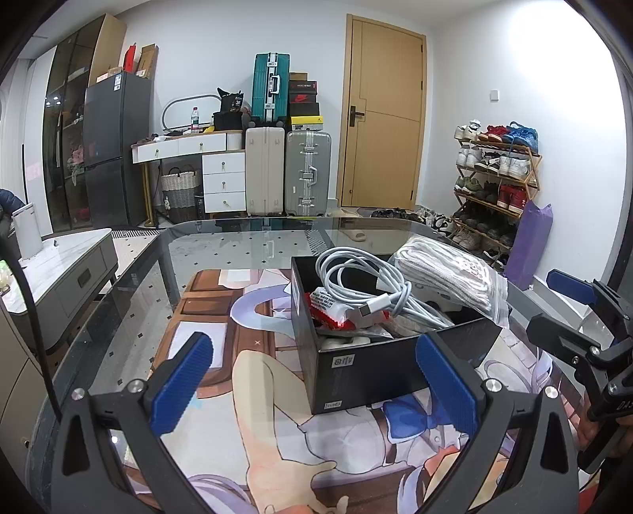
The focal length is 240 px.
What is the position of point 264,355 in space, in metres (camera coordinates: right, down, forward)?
(-0.047, 0.085, 0.209)

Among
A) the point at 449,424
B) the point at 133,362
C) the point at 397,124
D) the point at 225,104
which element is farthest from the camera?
the point at 397,124

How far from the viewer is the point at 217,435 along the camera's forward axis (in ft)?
0.43

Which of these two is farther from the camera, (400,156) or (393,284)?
(400,156)

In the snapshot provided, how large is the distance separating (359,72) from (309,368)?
263.1 cm

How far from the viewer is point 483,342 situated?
0.549ft

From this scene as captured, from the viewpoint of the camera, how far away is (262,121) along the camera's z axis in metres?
1.61

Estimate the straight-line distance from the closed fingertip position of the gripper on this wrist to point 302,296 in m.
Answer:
0.04

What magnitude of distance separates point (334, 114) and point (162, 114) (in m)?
1.69

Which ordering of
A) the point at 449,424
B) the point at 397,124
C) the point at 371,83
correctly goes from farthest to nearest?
the point at 397,124
the point at 371,83
the point at 449,424

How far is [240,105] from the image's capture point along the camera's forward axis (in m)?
1.55

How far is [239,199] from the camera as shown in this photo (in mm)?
1839

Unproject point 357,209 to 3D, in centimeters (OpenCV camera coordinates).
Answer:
(42.8, -55.7, 245.4)

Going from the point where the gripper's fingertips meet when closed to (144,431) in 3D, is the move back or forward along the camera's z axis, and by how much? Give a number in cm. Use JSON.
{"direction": "back", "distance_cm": 9.0}

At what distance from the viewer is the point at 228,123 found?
5.202 feet

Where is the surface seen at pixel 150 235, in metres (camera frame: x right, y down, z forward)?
(-1.330, -0.223, 1.625)

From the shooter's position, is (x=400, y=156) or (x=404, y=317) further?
(x=400, y=156)

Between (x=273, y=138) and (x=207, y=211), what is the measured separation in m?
0.79

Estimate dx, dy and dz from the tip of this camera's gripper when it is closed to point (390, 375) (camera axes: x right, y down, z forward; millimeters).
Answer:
(52, 43, 20)

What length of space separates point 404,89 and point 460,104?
0.64 m

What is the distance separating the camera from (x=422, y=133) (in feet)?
7.29

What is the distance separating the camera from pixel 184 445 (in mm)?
117

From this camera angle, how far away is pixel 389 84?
1933 mm

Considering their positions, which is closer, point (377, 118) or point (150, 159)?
point (150, 159)

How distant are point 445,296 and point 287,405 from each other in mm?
156

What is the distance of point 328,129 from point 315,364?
7.862 feet

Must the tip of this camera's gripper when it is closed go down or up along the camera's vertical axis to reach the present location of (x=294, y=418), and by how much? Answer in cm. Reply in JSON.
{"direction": "down", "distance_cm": 8.1}
